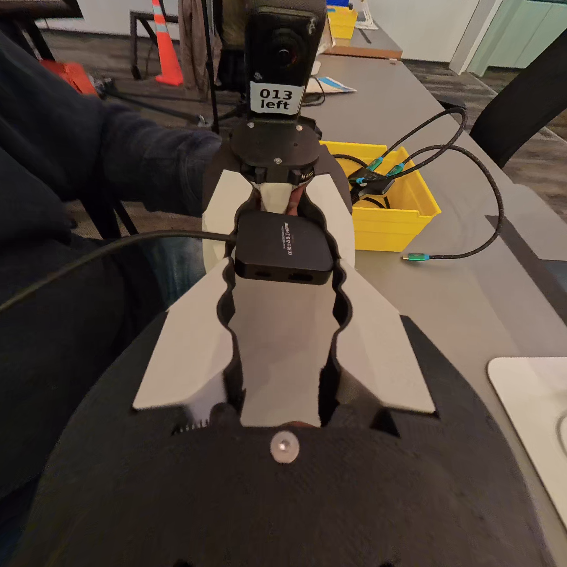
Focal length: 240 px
Question: What depth does the camera see the black switch at column 283, row 245 at (mm)?
Answer: 153 mm.

Question: What's the distance to pixel column 423, row 542 from the camera position (mm)?
Answer: 38 mm.

Question: Find the distance between pixel column 274, row 412 and the camera. (Unit: mm)
Answer: 284 mm.

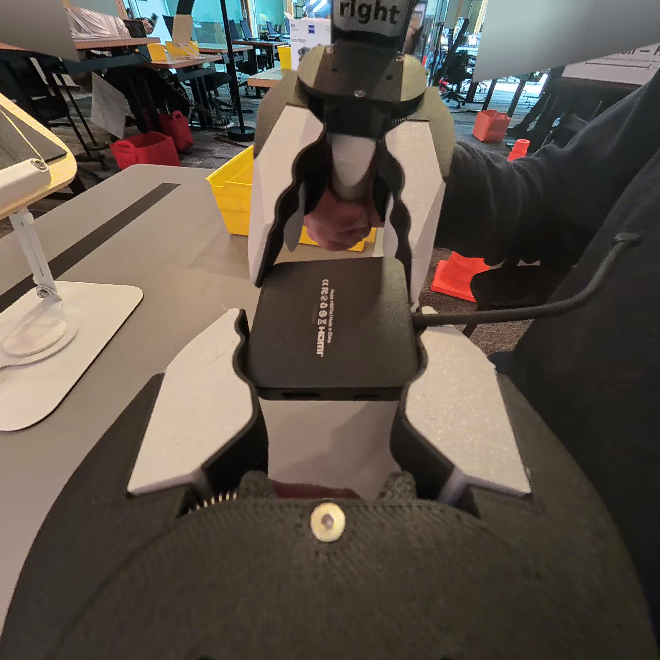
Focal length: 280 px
Question: What depth does the camera see pixel column 363, row 104 at (mm)?
Answer: 147 mm.

Question: What's the distance to the black switch at column 332, row 328 from the camera position (mm)?
Answer: 103 mm.

Question: Find the distance between the desk at column 171, row 250 and the camera. (Unit: mm)
Answer: 503 mm.

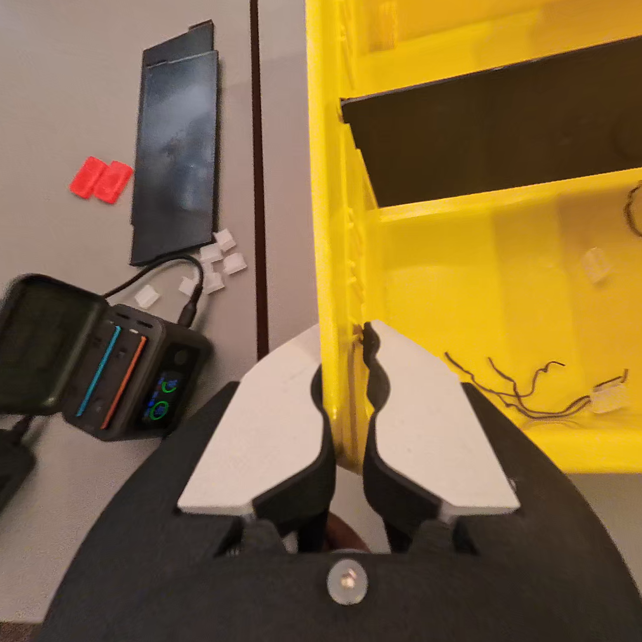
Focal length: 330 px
Question: What depth does the camera see pixel column 459, row 99 at (mm)?
Answer: 144 mm.

Question: What's the distance to pixel column 127, row 499 from the camera position (mm)?
Answer: 65 mm.

Question: Find the distance between pixel column 282, row 373 and the camera. (Unit: mm)
Answer: 97 mm.

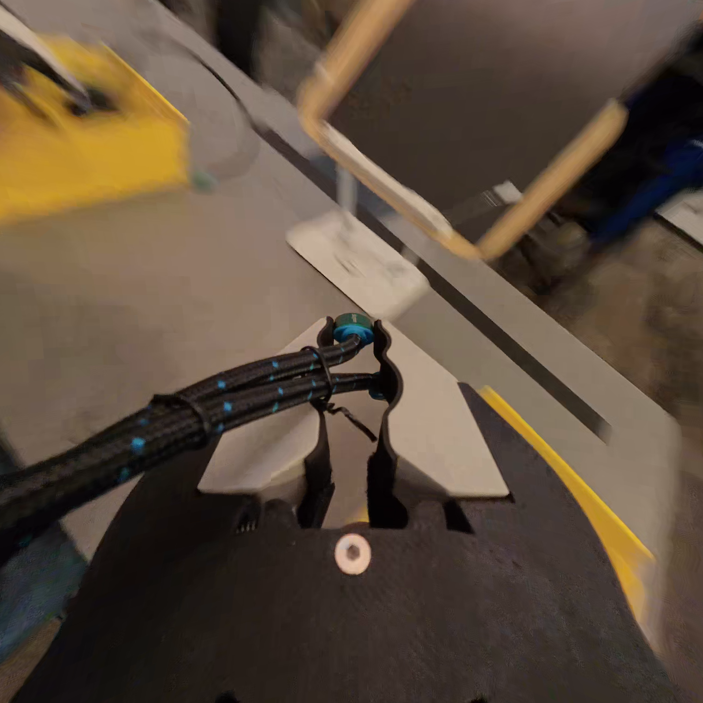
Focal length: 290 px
Question: What depth does the camera see the plug at column 350, row 323 at (mm)?
Answer: 131 mm.

Question: What's the distance to pixel column 668, row 506 from the camera position (mm)?
Answer: 462 mm.

Question: Find the distance between pixel column 698, row 368 and the camera. (Unit: mm)
Answer: 2023 mm.

